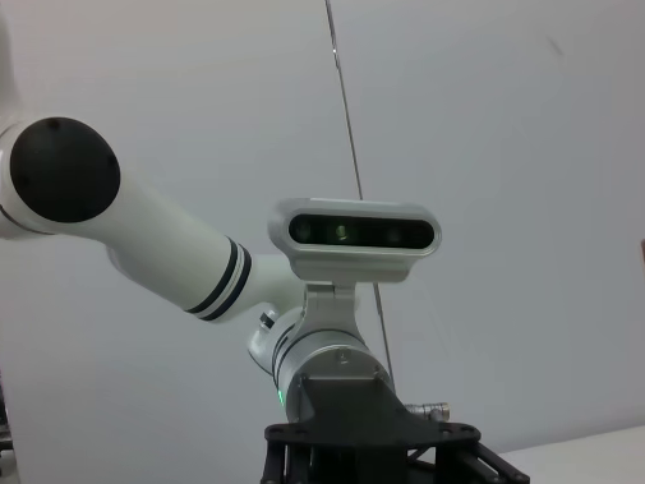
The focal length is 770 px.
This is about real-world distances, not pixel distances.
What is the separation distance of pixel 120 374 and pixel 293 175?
272 mm

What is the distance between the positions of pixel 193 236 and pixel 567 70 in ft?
1.753

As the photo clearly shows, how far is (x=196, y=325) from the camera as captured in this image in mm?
807

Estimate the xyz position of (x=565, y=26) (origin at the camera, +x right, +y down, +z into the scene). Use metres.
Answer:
(0.266, -0.236, 0.850)

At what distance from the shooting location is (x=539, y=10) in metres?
0.848

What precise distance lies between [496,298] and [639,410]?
201 millimetres

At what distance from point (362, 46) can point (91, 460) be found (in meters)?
0.513

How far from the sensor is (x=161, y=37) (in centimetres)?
81.5

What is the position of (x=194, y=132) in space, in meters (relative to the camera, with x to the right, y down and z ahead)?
(-0.133, -0.114, 0.814)

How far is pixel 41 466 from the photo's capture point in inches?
31.05

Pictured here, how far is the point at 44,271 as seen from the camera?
0.798 metres

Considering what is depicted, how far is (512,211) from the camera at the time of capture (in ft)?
2.756

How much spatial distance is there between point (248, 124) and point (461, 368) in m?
0.347

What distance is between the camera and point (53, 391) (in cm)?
79.3

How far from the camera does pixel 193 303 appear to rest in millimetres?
500

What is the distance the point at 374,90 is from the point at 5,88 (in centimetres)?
46.5

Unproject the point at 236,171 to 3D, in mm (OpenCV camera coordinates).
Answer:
(-90, -74, 816)

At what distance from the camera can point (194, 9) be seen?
0.819 meters
